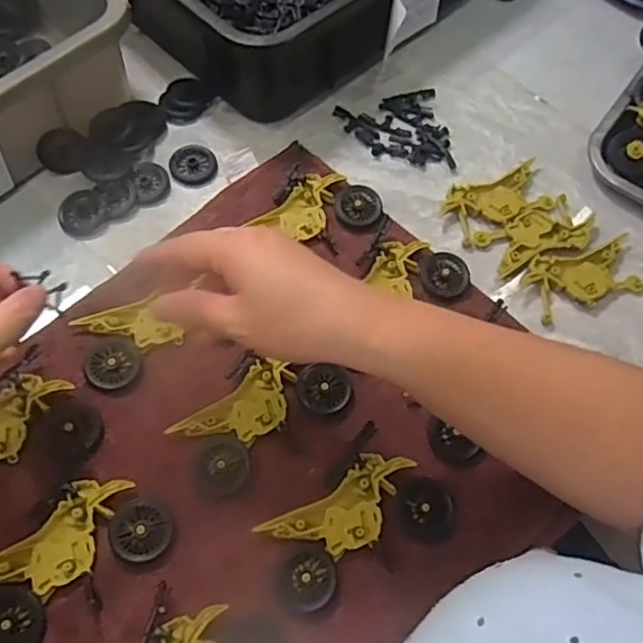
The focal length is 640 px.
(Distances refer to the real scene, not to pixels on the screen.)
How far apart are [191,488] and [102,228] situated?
8.91 inches

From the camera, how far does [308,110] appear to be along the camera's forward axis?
57.3 cm

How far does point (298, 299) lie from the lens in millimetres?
319

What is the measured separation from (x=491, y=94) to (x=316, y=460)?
0.390 meters

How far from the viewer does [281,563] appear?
1.274 feet

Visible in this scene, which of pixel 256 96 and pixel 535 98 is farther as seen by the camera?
pixel 535 98

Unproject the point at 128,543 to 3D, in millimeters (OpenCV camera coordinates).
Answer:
(-116, 133, 391)

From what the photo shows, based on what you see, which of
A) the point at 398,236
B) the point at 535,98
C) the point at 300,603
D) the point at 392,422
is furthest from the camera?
the point at 535,98

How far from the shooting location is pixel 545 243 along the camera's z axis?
20.04 inches

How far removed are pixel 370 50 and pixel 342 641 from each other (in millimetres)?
463

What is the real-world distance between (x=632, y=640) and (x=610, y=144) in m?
0.425

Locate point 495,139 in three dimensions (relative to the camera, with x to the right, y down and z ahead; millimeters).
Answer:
(156, -164, 569)

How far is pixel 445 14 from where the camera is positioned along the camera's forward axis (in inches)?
25.02

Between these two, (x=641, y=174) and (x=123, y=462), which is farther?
(x=641, y=174)

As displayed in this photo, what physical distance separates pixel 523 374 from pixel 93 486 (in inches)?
10.62

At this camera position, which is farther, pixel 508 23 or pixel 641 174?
pixel 508 23

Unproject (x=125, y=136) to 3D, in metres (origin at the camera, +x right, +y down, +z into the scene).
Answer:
(-0.159, -0.150, 0.519)

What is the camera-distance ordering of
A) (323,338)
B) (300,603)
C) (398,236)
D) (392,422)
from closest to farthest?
1. (323,338)
2. (300,603)
3. (392,422)
4. (398,236)

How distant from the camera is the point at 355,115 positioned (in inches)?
22.31

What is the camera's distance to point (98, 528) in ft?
1.296

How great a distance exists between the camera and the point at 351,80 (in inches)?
22.59

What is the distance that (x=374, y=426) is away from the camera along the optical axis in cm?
42.8

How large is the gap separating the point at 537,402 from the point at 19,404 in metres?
0.325
